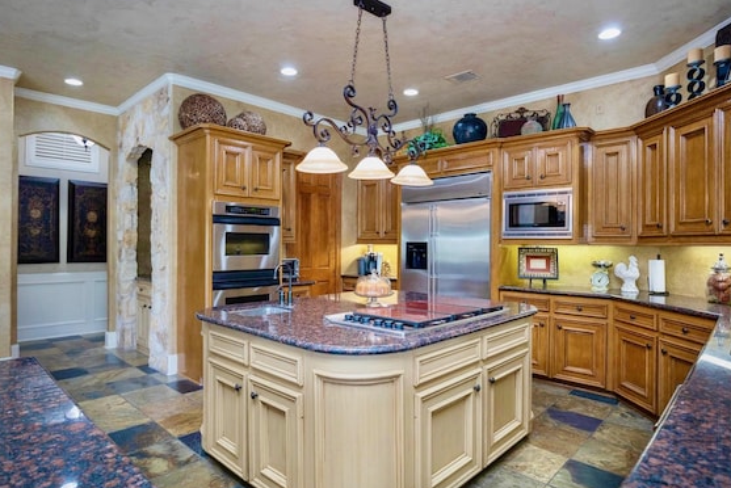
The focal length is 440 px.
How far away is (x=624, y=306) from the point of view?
374 centimetres

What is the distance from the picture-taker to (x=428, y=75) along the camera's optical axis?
4331 mm

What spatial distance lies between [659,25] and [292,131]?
148 inches

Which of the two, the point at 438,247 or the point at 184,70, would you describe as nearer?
the point at 184,70

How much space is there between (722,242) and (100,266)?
707cm

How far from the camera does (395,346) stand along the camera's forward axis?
1923 millimetres

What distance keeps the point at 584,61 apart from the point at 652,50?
0.51 metres

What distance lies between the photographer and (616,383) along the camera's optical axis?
3850mm

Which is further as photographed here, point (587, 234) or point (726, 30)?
point (587, 234)

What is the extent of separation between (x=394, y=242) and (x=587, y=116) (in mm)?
2634

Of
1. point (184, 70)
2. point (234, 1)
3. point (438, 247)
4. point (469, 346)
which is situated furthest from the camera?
point (438, 247)

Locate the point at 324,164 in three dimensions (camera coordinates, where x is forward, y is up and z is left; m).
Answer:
(2.63, 0.47, 0.24)

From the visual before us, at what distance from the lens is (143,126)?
482 centimetres

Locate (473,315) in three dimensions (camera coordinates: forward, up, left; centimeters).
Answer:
(257, -41, -62)

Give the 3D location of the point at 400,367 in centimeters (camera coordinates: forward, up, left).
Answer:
(200, -55, -16)

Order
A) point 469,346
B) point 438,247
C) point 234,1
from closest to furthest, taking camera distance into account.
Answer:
point 469,346
point 234,1
point 438,247

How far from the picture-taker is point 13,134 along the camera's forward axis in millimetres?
4578

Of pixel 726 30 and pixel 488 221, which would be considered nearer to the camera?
pixel 726 30

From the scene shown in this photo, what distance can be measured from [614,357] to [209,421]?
3294 millimetres

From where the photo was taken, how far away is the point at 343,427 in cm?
195

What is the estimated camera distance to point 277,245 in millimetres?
4597

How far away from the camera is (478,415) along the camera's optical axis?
243 cm

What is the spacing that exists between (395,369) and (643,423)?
98.8 inches
